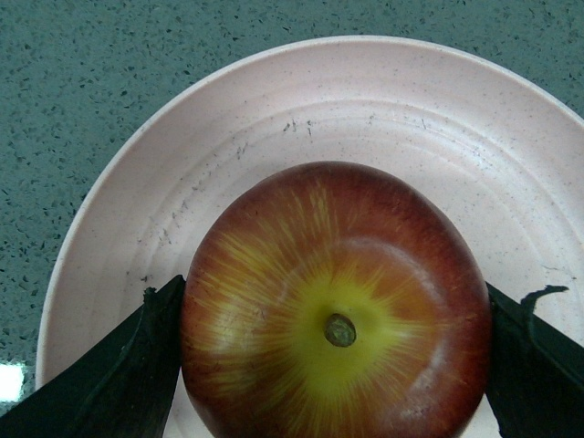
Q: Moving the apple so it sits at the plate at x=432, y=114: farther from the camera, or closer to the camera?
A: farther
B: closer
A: A: farther
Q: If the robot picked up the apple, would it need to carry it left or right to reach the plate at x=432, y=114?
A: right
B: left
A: A: right
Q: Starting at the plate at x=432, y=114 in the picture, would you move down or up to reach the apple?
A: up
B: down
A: B: down
